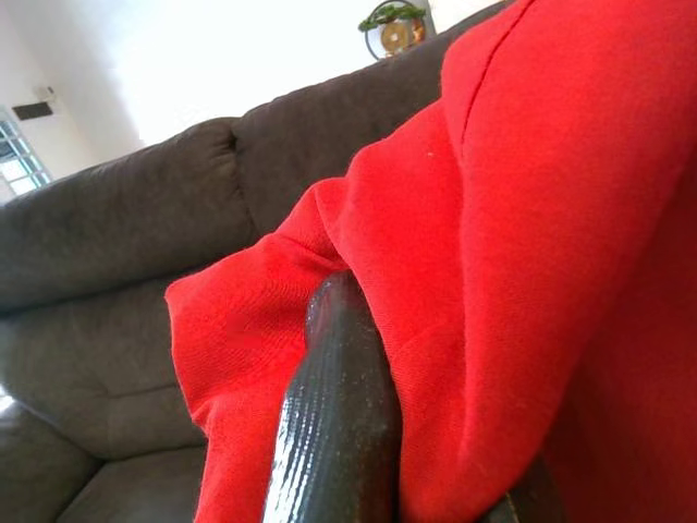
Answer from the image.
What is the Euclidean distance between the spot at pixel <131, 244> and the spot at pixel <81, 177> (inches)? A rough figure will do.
6 in or so.
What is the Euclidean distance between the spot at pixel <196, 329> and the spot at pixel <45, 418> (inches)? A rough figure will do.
39 in or so.
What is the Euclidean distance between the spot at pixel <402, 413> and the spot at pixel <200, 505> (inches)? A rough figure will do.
2 in or so.
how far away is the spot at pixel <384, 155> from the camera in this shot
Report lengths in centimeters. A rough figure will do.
The spot at pixel <384, 155> sits about 10 cm away.
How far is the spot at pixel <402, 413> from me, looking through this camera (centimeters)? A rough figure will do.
About 6 cm.
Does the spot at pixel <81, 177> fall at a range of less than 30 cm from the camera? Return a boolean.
false
